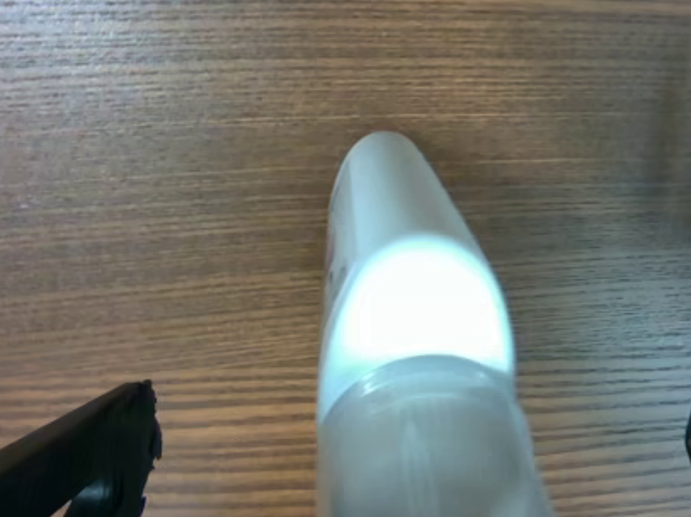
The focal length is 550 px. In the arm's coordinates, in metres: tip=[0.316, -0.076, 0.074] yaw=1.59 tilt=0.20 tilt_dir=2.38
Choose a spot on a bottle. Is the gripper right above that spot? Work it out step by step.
Bottle: pixel (428, 460)
Spot straight below the gripper: (384, 234)
Offset right in the picture ~ -0.003 m
Offset up in the picture ~ 0.013 m (measured parallel to the ground, though from here the point appears below the landing spot)
Picture right, in the arm's axes = (cos(yaw), sin(yaw)) = (cos(1.59), sin(1.59)) = (-0.019, 1.000)
Picture up, in the arm's axes = (-sin(yaw), cos(yaw)) = (-1.000, -0.019)
Move = offset right * picture right + offset up * picture up = -0.003 * (-0.019, 1.000) + 0.013 * (-1.000, -0.019) = (-0.013, -0.003) m
Target = tip + move = (0.316, -0.076) + (-0.013, -0.003) = (0.303, -0.079) m
Length of the move = sqrt((-0.013)**2 + (-0.003)**2) = 0.013 m
Lined up (within 0.02 m)? 0.013 < 0.02, so yes
